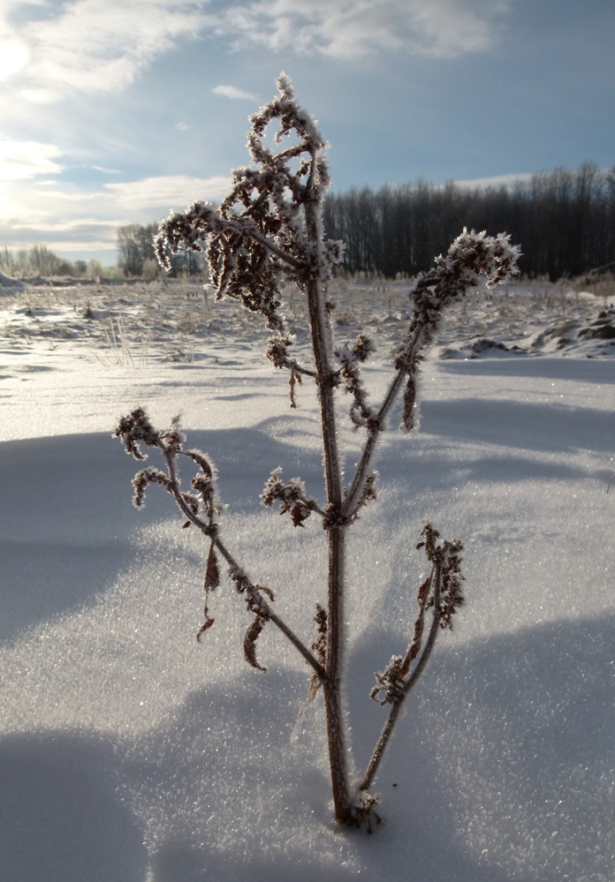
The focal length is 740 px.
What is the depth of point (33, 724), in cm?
52.5
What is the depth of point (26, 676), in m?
0.574
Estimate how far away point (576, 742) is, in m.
0.503
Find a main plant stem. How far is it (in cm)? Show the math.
Position in the image: (332, 539)
Opposite edges: (310, 207), (341, 821)
Apparent span = sqrt((341 - 310)^2 + (821 - 207)^2) = 615 px
Physical span ≈ 37.0 cm
Distance from the camera = focal length * physical span / apparent span = 740 * 37.0 / 615 = 44.5 cm
